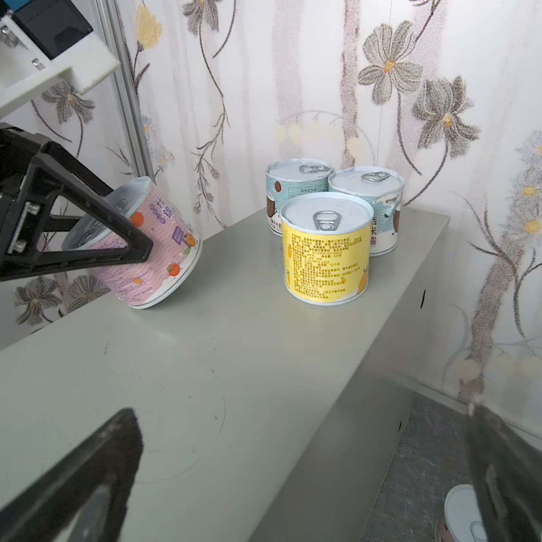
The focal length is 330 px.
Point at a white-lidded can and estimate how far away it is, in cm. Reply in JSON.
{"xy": [296, 176], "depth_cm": 34.3}
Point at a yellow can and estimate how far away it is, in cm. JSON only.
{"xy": [325, 219], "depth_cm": 25.6}
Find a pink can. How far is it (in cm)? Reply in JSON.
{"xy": [142, 283], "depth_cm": 23.6}
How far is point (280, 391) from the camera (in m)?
0.196
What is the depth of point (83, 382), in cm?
20.3
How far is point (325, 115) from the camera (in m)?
0.555
